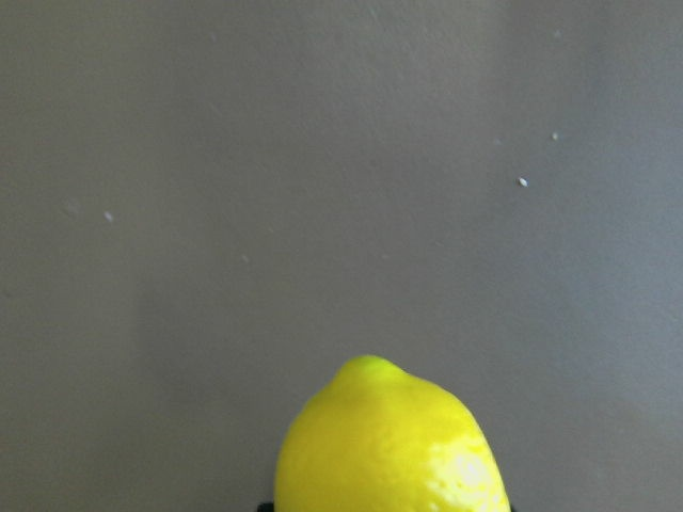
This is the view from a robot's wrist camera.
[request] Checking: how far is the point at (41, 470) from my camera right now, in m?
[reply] That's 0.192 m.
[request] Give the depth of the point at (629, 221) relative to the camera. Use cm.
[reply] About 20.5 cm.
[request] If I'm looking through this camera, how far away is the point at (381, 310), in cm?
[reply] Roughly 20.0 cm.
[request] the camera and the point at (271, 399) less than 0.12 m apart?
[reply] No
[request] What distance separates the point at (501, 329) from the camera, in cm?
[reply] It's roughly 20.1 cm from the lens.
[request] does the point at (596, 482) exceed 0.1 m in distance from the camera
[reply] Yes
